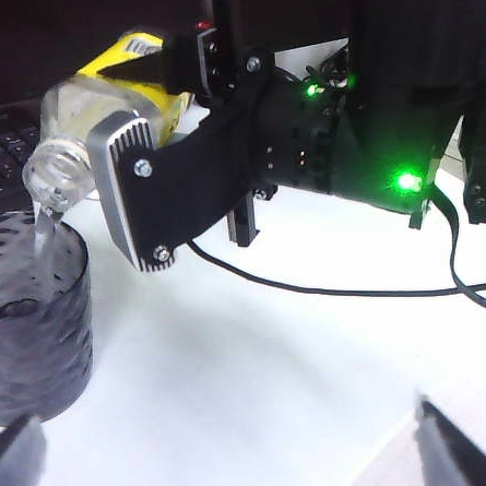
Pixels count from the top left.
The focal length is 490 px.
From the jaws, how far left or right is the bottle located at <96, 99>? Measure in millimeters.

Left 80mm.

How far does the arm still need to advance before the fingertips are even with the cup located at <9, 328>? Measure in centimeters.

About 11.0cm.

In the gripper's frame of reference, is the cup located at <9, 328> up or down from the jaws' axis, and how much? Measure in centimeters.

Down 7.1cm.

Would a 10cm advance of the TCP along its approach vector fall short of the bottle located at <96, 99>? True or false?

True.

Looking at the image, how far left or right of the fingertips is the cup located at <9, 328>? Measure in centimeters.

Left 11.2cm.

